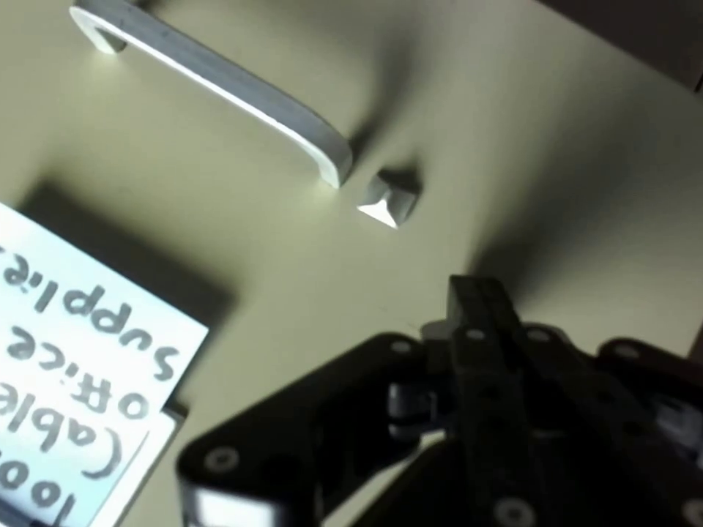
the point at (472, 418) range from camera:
4 inches
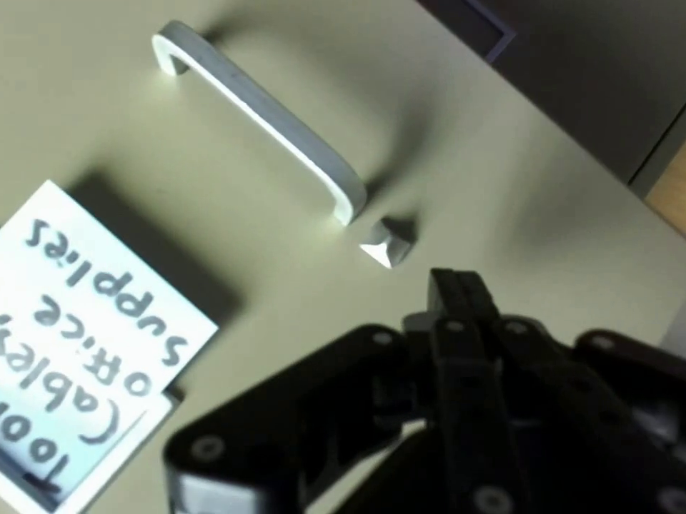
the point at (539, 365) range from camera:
4 inches
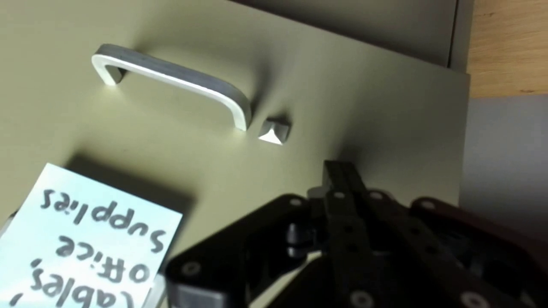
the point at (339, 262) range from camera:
3 inches
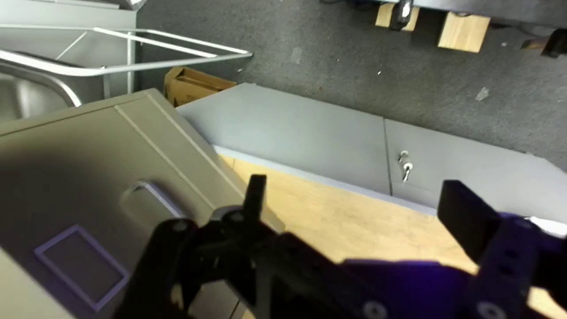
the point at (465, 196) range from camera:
5 inches
